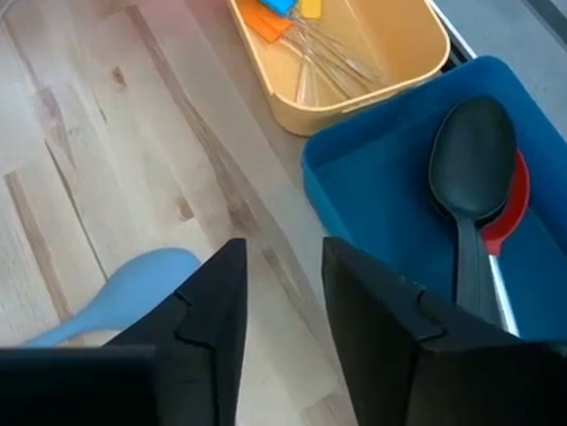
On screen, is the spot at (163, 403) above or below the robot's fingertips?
Below.
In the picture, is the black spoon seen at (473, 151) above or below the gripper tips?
Above.
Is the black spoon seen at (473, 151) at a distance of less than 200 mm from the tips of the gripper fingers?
Nope.
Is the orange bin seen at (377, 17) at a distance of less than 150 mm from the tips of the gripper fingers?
Nope.
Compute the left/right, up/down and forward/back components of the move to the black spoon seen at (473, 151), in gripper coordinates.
166 mm right, then 36 mm down, then 233 mm forward.
